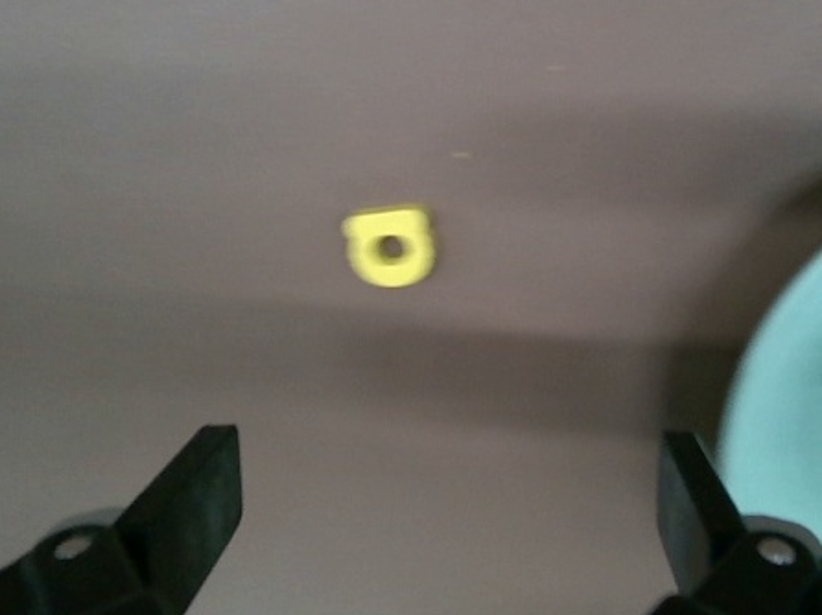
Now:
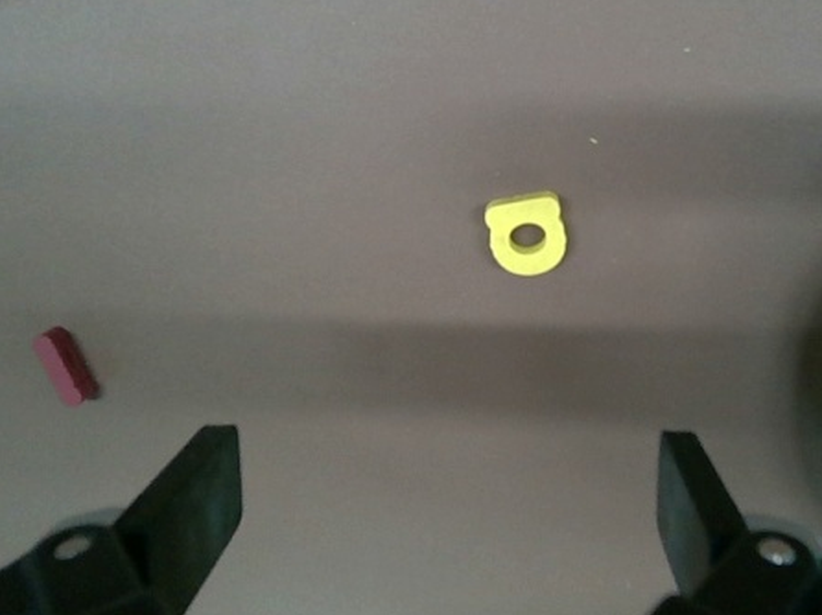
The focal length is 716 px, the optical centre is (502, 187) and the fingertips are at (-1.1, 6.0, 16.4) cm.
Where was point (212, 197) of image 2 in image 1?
[82, 192]
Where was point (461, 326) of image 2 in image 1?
[327, 333]
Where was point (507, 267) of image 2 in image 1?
[372, 278]
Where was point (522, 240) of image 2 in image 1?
[388, 251]
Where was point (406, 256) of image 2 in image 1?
[271, 262]
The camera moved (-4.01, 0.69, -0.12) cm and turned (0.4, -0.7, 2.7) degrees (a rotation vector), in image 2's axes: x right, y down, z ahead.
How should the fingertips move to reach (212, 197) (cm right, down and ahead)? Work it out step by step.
Match in image 1: (82, 192)
Lens distortion: small
Without the rotation = (82, 192) rotated by (-0.4, 0.7, -2.7) degrees = (94, 216)
Disparity in x = 94 - 212 = -118 px
Pixels from centre = 94 - 502 = -408 px
Depth = (focal length * move right - pixels from centre * move ahead) / disparity = (716 * (-4.01) - (-408) * (-0.12)) / (-118) = (-2871.16 - 48.96) / (-118) = -2920.12 / (-118) = 24.7 cm
Right of the camera = (x - centre x) * depth / focal length = (212 - 502) * 24.7 / 716 = -10.0 cm
Down from the camera = (y - centre y) * depth / focal length = (197 - 187) * 24.7 / 716 = 0.3 cm
Offset = (right, down, depth) - fingertips = (-10.0, 0.3, 24.7) - (-1.1, 6.0, 16.4) = (-8.9, -5.7, 8.3) cm
If I closed now, would that point be between the fingertips? no
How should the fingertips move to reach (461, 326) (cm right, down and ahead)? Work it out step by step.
Match in image 1: (327, 333)
Lens distortion: small
Without the rotation = (327, 333) rotated by (-0.4, 0.7, -2.7) degrees = (343, 346)
Disparity in x = 343 - 461 = -118 px
Pixels from centre = 343 - 502 = -159 px
Depth = (focal length * move right - pixels from centre * move ahead) / disparity = (716 * (-4.01) - (-159) * (-0.12)) / (-118) = (-2871.16 - 19.08) / (-118) = -2890.24 / (-118) = 24.5 cm
Right of the camera = (x - centre x) * depth / focal length = (461 - 502) * 24.5 / 716 = -1.4 cm
Down from the camera = (y - centre y) * depth / focal length = (326 - 187) * 24.5 / 716 = 4.8 cm
Offset = (right, down, depth) - fingertips = (-1.4, 4.8, 24.5) - (-1.1, 6.0, 16.4) = (-0.3, -1.2, 8.1) cm
If I closed now, would that point be between the fingertips? no
